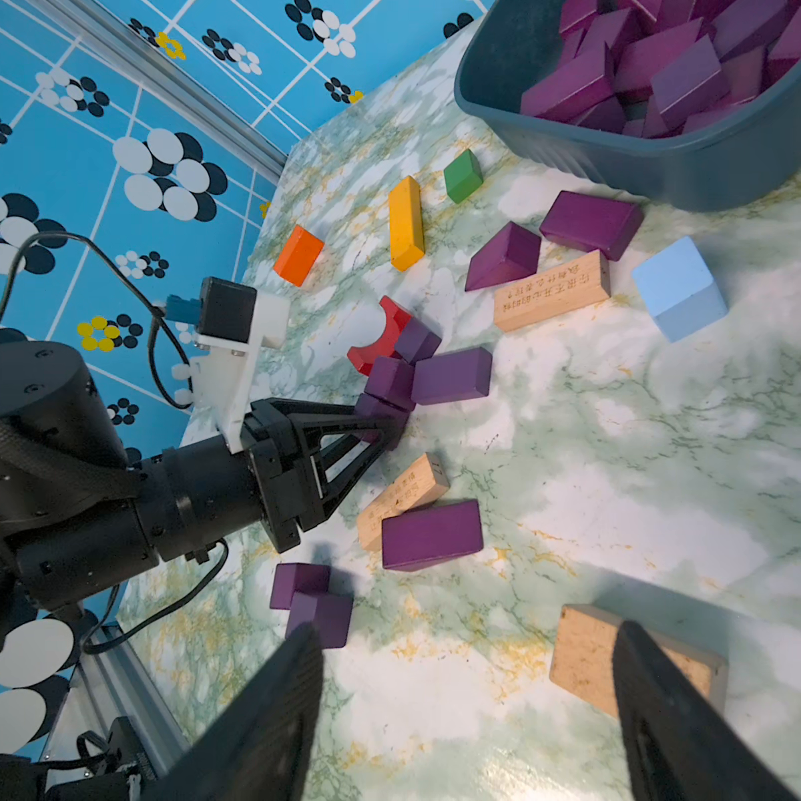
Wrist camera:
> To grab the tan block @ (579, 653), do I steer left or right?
Right
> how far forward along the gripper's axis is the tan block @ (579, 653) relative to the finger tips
~2.2in
